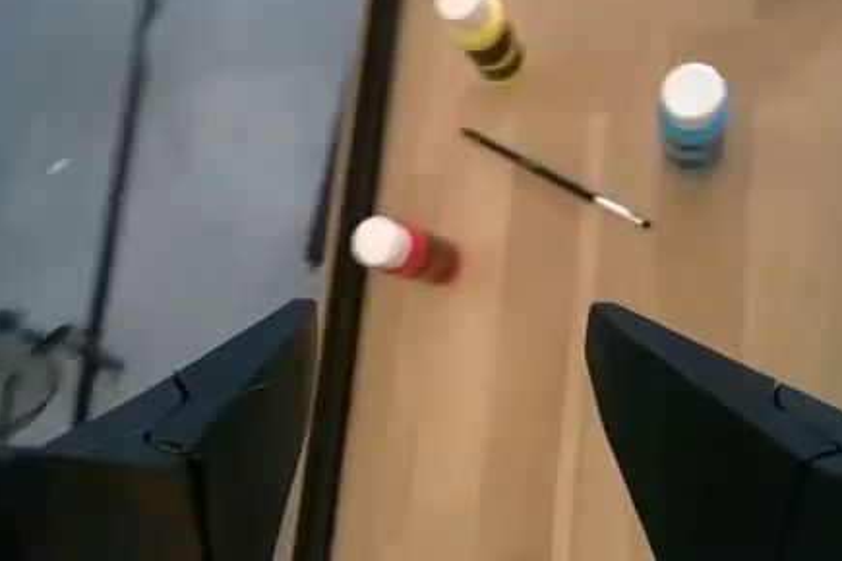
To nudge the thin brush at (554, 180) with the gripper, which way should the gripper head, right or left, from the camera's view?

Right

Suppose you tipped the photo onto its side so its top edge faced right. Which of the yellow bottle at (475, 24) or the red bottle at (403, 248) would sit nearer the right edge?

The yellow bottle

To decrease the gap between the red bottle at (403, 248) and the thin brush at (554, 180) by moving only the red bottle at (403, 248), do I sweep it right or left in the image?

Right

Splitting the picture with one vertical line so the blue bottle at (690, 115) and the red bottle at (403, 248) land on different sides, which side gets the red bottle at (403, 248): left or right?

Left

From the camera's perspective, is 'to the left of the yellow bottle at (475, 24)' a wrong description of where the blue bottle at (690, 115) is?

Yes

